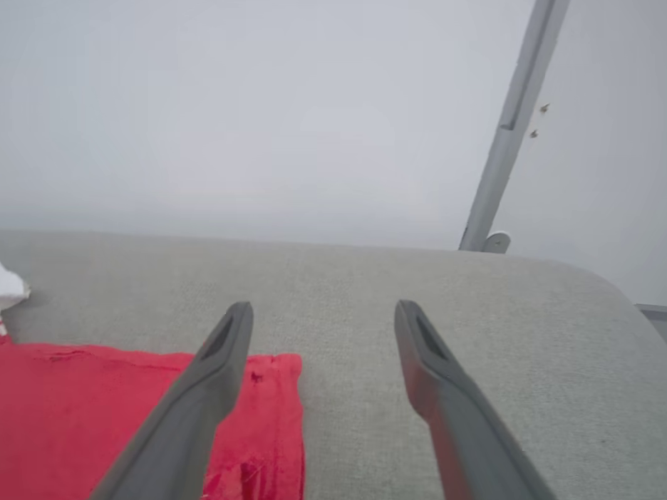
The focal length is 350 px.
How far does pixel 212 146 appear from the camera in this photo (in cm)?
53.9

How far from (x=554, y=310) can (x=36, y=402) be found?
1.559 feet

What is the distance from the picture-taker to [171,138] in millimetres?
530

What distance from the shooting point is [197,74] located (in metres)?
0.48

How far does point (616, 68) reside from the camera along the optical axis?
0.54 m

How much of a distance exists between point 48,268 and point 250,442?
334 mm

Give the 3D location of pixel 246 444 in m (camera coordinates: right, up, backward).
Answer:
(-0.058, -0.130, -0.233)

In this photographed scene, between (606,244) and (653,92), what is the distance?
11.66 inches

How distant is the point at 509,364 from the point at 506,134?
16.64 inches

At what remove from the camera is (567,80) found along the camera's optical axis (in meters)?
0.55

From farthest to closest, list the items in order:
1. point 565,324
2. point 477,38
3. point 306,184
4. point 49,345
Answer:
point 306,184, point 477,38, point 565,324, point 49,345

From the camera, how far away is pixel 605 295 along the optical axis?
0.42 m

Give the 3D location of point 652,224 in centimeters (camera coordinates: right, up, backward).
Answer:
(61.8, 4.9, -69.9)

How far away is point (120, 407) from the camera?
9.90 inches

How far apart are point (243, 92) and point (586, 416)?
0.52m

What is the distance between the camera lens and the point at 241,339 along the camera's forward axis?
0.315 feet

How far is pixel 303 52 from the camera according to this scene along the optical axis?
463 mm

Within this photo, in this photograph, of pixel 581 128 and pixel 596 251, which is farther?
pixel 596 251

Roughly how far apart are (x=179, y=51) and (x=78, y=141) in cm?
22.8

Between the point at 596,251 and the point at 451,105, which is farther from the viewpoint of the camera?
the point at 596,251

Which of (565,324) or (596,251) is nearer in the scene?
(565,324)

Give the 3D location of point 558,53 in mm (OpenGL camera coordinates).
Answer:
(331, 291, -527)

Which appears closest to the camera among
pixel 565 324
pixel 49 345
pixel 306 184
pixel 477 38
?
pixel 49 345
